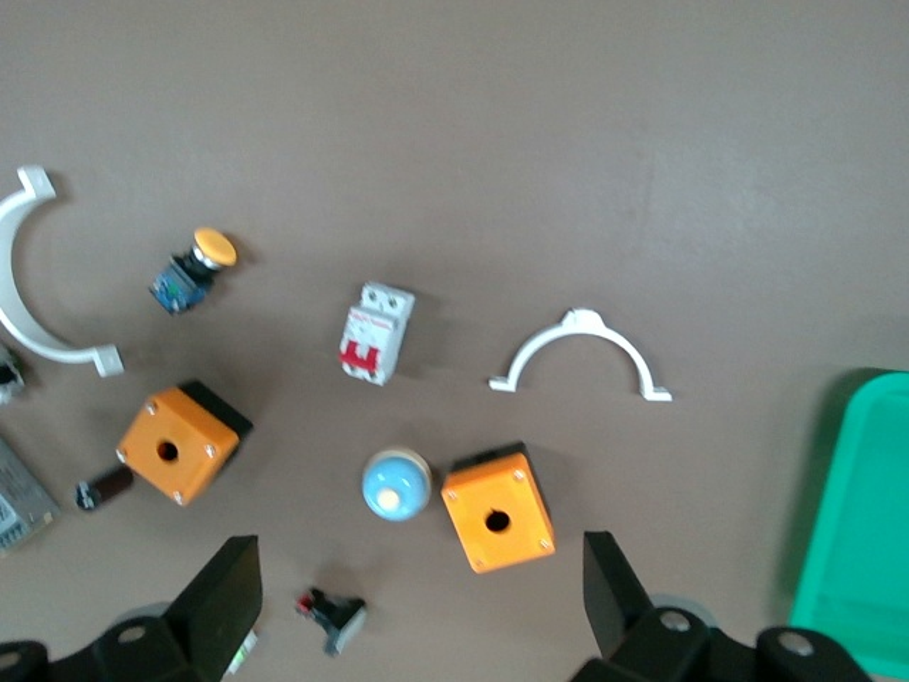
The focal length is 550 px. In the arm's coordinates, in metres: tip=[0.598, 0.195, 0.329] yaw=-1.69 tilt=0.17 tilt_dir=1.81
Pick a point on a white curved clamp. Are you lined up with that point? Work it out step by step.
White curved clamp: at (583, 320)
Going straight down, the gripper lands at: (501, 344)
Offset right in the picture ≈ 0.070 m
Offset up in the picture ≈ 0.024 m
Picture right, in the arm's axes = (cos(yaw), sin(yaw)) = (cos(-1.69), sin(-1.69)) = (-0.119, -0.993)
Picture up, in the arm's axes = (-sin(yaw), cos(yaw)) = (0.993, -0.119)
Move = offset right × picture right + offset up × picture up = 0.070 × (-0.119, -0.993) + 0.024 × (0.993, -0.119) = (0.016, -0.072) m
New position = tip + move = (0.598, 0.195) + (0.016, -0.072) = (0.614, 0.123) m
Distance to move = √(0.016² + (-0.072)²) = 0.074 m
Lined up (within 0.02 m)? 0.074 ≥ 0.02, so no
